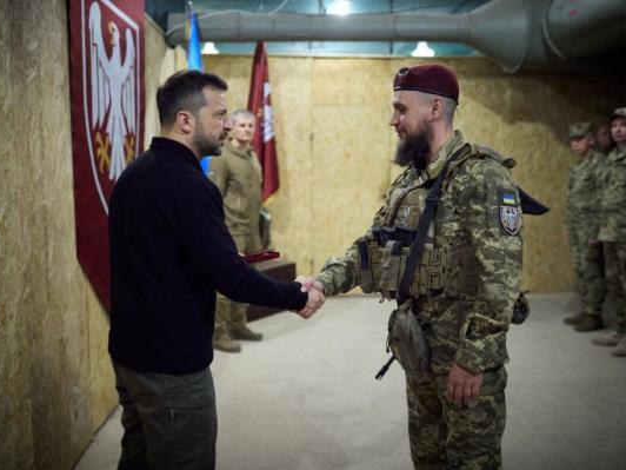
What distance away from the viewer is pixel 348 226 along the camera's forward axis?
21.5ft

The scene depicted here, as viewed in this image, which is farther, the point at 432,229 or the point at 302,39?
the point at 302,39

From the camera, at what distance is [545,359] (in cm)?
432

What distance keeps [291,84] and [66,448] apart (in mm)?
4615

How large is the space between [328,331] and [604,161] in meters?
2.83

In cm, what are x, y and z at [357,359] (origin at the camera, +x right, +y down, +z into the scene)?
(34, 96, 432)

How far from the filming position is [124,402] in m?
1.92

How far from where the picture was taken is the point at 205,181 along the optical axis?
170 centimetres

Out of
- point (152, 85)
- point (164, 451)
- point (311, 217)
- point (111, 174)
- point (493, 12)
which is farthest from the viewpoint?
point (311, 217)

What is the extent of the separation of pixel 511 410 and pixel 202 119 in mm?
2629

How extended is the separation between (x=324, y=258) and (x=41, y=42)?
14.9 ft

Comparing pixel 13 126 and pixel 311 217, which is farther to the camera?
pixel 311 217

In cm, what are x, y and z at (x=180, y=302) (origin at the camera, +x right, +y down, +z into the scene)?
(-40, 20, 168)

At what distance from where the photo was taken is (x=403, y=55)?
6351mm

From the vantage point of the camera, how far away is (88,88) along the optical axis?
275cm

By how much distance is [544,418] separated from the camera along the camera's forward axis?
3.28 metres

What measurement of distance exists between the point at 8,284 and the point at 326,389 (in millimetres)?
2264

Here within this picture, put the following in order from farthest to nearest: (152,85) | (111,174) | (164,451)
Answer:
(152,85), (111,174), (164,451)

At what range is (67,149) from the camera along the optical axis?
264 cm

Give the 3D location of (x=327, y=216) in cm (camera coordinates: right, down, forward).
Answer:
(17, -22, 650)

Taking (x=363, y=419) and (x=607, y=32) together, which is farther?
(x=607, y=32)

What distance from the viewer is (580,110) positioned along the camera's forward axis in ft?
21.6

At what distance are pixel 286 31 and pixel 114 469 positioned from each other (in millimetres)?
4160
